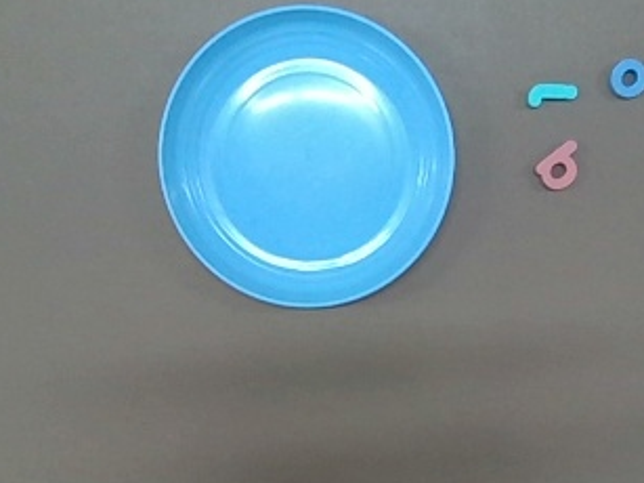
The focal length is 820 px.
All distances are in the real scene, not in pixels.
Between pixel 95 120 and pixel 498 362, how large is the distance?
13.09 inches

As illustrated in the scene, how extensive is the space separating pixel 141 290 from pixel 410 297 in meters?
0.194

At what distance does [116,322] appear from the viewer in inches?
23.51

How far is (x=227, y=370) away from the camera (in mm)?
597

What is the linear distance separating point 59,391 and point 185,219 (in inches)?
6.59

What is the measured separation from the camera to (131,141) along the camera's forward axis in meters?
0.583

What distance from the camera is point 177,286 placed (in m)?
0.592

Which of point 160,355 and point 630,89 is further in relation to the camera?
point 160,355

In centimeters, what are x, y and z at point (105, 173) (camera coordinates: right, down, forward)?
(-15.1, -4.6, 58.6)

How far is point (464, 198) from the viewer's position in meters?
0.575

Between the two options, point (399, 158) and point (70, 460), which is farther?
point (70, 460)

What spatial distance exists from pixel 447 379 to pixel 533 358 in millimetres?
65

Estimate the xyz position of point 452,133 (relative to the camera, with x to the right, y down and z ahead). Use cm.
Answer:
(8.5, -6.9, 54.1)

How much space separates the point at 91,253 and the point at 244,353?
5.16 inches

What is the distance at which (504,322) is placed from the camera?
1.912 ft

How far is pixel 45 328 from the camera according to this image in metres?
0.601

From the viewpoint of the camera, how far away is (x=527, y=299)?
58.1 cm

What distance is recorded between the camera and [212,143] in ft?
1.878

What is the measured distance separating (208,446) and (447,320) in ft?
0.665

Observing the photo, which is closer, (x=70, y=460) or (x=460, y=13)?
(x=460, y=13)

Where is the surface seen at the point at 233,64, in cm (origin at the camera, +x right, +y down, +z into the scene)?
(-5.8, -11.6, 56.3)
